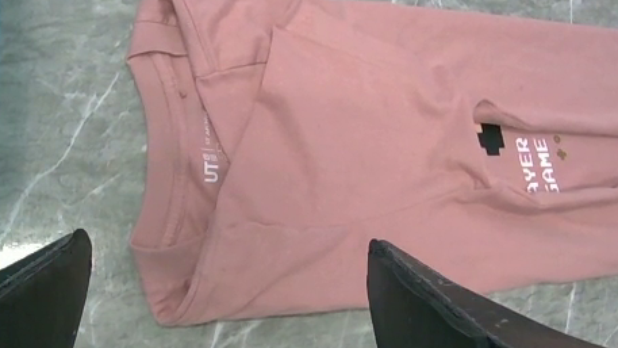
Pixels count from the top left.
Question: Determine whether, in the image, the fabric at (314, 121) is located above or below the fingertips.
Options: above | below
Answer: above

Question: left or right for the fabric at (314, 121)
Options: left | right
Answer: right

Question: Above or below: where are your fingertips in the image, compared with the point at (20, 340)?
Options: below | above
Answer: above

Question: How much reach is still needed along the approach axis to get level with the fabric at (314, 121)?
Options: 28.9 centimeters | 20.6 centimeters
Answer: 20.6 centimeters

